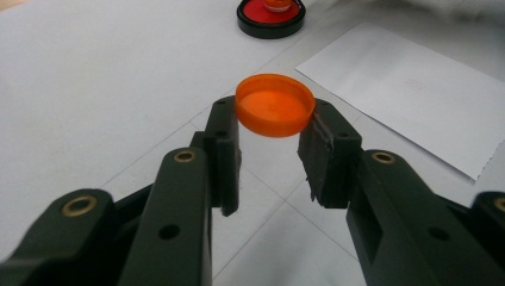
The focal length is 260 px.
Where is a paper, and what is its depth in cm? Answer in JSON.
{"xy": [431, 98], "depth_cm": 19.4}
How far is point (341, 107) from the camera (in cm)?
19.2
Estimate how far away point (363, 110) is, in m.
0.190
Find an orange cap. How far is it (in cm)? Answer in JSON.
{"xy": [274, 99], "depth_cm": 11.6}
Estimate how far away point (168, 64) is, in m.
0.228
